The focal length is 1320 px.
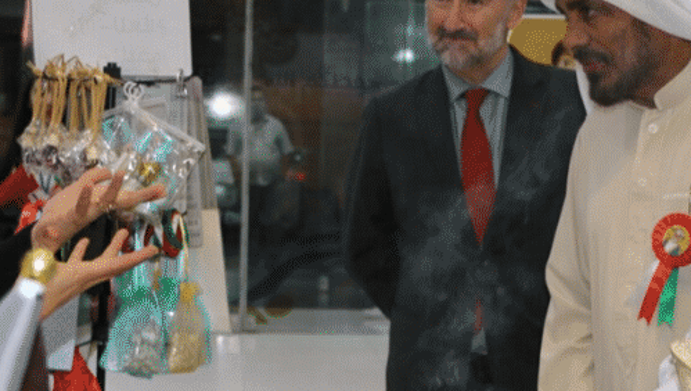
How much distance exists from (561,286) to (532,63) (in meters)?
0.66

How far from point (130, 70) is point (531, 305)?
3.40ft

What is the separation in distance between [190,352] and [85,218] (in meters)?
0.49

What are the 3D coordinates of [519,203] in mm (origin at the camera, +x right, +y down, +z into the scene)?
(404, 18, 3041)

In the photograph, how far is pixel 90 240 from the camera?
8.51 feet

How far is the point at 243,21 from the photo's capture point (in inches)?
397

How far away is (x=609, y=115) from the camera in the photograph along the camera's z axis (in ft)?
8.99

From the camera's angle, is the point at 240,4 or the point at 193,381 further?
the point at 240,4

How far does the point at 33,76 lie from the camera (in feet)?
8.82

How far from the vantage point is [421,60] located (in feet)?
33.2

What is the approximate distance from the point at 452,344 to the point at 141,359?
0.81m

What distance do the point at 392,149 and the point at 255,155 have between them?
7041 mm

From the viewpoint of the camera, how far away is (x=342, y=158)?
10221mm

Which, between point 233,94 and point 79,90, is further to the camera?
point 233,94

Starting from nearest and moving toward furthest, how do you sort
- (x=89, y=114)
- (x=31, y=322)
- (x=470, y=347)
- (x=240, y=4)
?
(x=31, y=322), (x=89, y=114), (x=470, y=347), (x=240, y=4)

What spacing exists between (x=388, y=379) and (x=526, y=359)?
14.6 inches

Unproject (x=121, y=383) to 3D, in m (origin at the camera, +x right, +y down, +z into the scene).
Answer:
(-1.31, 1.10, 7.72)

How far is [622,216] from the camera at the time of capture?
8.56 feet

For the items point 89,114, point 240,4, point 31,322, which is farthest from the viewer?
point 240,4

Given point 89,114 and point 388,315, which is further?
point 388,315

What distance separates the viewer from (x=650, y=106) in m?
2.67

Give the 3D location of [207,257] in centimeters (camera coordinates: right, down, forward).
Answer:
(-34, 15, 322)

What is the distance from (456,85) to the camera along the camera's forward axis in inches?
124
